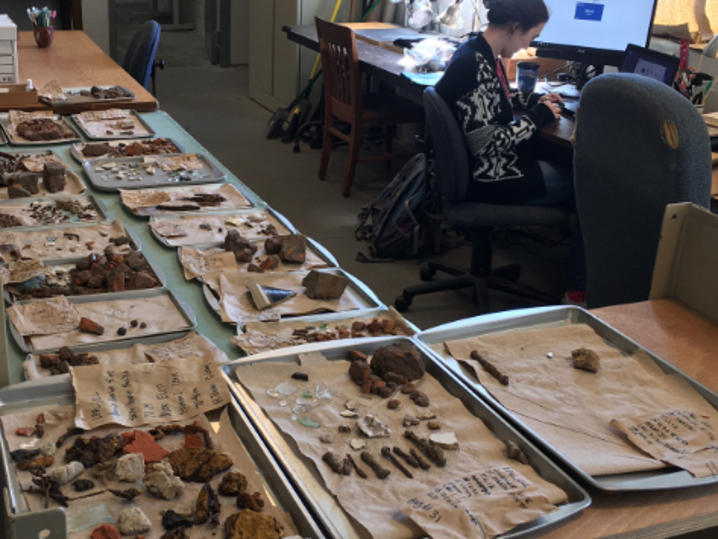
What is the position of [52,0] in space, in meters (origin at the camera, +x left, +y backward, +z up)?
(2.48, -7.13, 2.18)

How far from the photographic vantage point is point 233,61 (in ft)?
27.4

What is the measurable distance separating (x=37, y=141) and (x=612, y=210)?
184 cm

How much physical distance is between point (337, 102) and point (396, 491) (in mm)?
4079

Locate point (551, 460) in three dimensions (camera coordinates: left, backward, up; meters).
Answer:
(-0.27, -1.29, -0.27)

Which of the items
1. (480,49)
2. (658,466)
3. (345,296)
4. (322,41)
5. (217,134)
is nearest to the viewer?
(658,466)

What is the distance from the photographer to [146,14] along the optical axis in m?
10.3

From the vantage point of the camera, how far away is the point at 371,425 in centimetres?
136

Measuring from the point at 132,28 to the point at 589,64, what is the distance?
22.8 ft

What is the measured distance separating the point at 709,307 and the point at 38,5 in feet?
21.8

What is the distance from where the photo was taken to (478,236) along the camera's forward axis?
143 inches

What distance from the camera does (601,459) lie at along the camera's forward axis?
4.25 ft

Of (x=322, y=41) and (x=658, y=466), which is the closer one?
(x=658, y=466)

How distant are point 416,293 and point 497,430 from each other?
2.34 m

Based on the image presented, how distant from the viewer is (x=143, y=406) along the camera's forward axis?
4.58 ft

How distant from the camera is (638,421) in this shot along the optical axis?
139cm

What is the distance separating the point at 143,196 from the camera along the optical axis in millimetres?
2463

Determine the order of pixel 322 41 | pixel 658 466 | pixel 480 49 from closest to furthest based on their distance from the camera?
1. pixel 658 466
2. pixel 480 49
3. pixel 322 41

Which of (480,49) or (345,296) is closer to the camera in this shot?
(345,296)

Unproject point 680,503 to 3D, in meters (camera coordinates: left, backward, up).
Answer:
(-0.43, -1.24, -0.31)

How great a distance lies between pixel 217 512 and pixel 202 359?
0.40 meters

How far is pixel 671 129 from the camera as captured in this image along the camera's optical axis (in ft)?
7.65

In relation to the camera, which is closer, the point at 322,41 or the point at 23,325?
the point at 23,325
